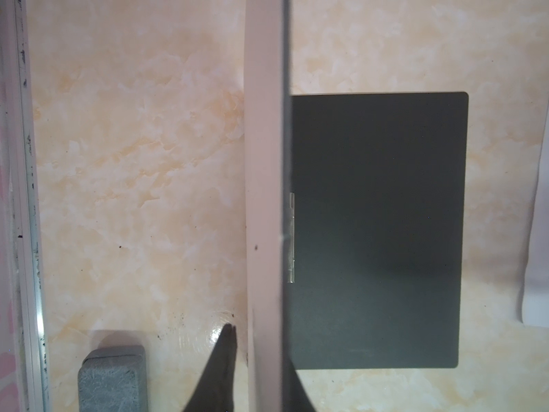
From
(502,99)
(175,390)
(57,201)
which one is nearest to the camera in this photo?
(57,201)

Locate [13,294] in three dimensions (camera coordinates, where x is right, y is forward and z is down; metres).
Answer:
(-0.370, 0.283, 0.118)

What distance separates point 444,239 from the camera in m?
0.299

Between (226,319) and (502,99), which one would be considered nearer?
(226,319)

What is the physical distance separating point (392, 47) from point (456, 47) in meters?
0.073

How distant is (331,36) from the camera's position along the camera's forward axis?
0.271 meters

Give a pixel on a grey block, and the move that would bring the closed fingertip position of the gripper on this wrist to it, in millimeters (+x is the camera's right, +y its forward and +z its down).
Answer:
(112,378), offset (-164, 137, 124)

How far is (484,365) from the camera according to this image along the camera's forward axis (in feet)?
1.034

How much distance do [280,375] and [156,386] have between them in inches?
11.85

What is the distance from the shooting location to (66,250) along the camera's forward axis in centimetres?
24.8

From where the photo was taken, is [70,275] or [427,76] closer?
[70,275]

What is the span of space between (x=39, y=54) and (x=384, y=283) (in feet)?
1.554

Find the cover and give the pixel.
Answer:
(265, 179)

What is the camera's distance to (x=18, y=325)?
0.943 feet

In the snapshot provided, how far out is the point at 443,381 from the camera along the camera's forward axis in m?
0.311

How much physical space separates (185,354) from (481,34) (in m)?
0.487

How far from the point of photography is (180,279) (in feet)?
0.873

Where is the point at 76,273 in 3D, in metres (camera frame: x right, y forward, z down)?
(-0.239, 0.251, 0.076)

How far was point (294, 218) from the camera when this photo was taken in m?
0.276
